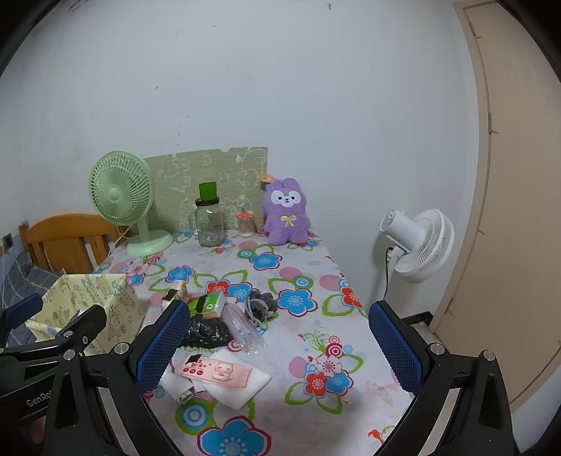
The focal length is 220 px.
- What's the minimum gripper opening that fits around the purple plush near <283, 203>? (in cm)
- About 11.7 centimetres
